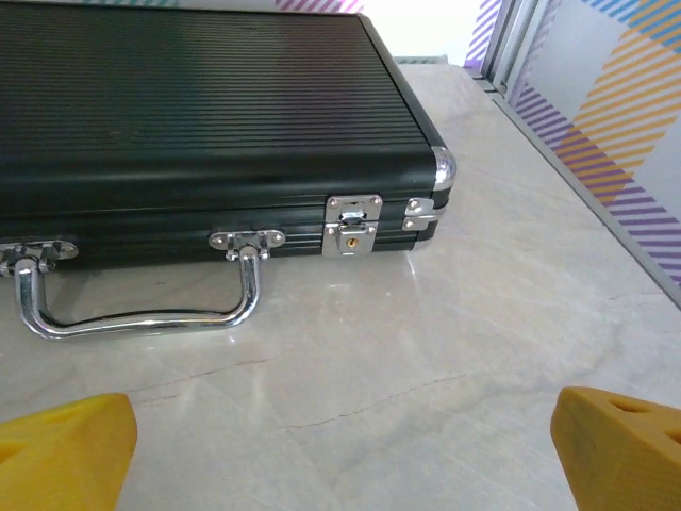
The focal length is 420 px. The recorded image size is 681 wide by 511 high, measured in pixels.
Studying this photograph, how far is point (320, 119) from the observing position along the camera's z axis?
0.695 feet

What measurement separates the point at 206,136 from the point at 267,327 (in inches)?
3.68

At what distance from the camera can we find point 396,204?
0.205 m

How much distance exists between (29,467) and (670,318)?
28.3 centimetres

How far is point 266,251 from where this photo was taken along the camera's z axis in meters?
0.200

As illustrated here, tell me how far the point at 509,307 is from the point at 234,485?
0.159 meters

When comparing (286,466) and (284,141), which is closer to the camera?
(286,466)

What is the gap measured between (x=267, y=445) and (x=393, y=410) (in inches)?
2.14

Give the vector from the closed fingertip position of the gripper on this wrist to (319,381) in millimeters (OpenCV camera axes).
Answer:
(-8, 20, 92)

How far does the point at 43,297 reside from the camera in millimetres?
184

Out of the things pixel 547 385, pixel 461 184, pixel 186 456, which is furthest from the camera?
pixel 461 184

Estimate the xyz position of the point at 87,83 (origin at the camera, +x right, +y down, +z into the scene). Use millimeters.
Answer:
(-128, -90, 214)

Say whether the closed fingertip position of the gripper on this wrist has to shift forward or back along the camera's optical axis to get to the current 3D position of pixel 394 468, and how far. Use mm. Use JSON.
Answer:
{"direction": "forward", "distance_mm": 71}

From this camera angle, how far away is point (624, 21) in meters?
0.347

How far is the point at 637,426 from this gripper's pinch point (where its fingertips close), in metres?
0.055

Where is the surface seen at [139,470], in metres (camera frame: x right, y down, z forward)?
(-0.073, 0.080, 0.155)

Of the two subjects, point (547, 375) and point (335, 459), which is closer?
point (335, 459)

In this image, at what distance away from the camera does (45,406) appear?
167mm

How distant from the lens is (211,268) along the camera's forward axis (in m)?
0.218

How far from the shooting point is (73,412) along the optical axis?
0.266ft

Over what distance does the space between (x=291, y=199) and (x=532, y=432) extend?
14.6cm

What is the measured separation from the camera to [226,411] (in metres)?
0.173

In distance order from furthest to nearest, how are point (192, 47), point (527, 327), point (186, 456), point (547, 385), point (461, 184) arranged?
point (461, 184)
point (192, 47)
point (527, 327)
point (547, 385)
point (186, 456)

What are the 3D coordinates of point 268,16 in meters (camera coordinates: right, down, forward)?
(-0.049, -0.175, 0.302)

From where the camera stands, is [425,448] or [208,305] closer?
[425,448]

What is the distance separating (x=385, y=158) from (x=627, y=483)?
153mm

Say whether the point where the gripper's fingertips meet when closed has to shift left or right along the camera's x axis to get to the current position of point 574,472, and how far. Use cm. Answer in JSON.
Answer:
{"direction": "right", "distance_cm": 4.8}
